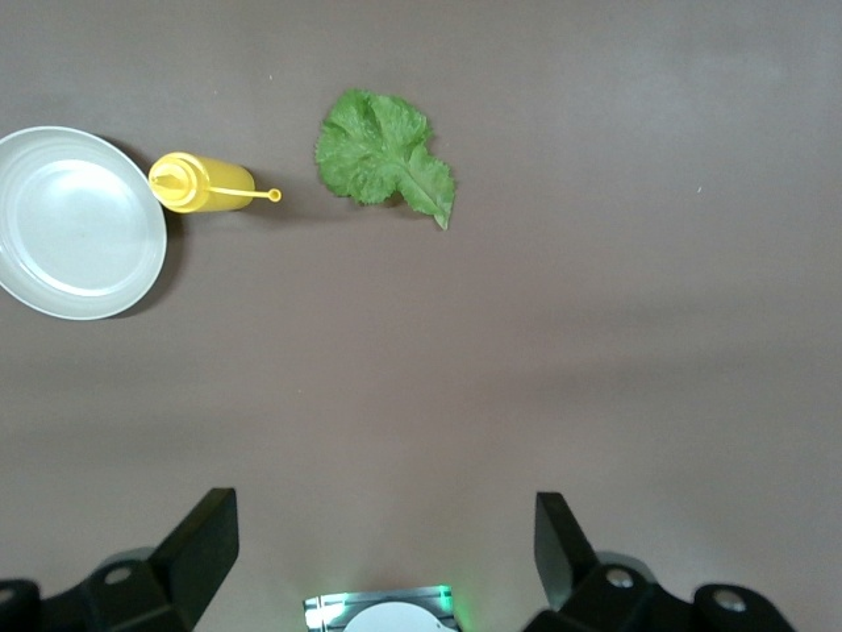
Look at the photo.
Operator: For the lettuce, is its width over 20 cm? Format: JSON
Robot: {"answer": false}
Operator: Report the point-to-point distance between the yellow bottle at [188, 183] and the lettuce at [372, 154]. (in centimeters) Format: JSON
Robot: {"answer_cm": 19.8}
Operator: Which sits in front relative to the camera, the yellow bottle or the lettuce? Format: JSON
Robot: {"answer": "yellow bottle"}
